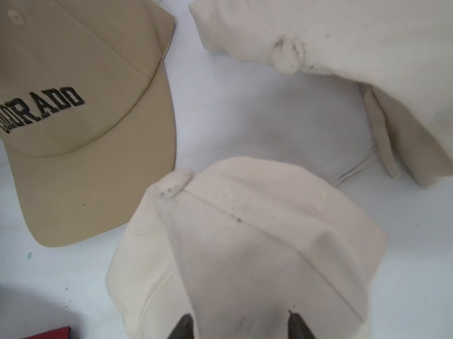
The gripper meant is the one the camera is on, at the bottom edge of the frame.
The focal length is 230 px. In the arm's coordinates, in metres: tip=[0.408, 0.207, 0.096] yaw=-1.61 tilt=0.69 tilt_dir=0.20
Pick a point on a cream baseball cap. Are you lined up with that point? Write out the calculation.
Cream baseball cap: pixel (51, 70)
Going straight down, the gripper lands at: (261, 293)
Error right in the image ≈ -0.142 m
Error up in the image ≈ 0.146 m
Image right, in the arm's axes = (cos(yaw), sin(yaw)) = (cos(-1.61), sin(-1.61)) = (-0.039, -0.999)
Image up, in the arm's axes = (-sin(yaw), cos(yaw)) = (0.999, -0.039)
Move = error right * image right + error up * image up = -0.142 * (-0.039, -0.999) + 0.146 * (0.999, -0.039) = (0.151, 0.136) m
Goal = tip + move = (0.408, 0.207) + (0.151, 0.136) = (0.559, 0.343) m
Distance to move = sqrt(0.151^2 + 0.136^2) = 0.203 m
Lined up (within 0.02 m)? 0.203 >= 0.02, so no
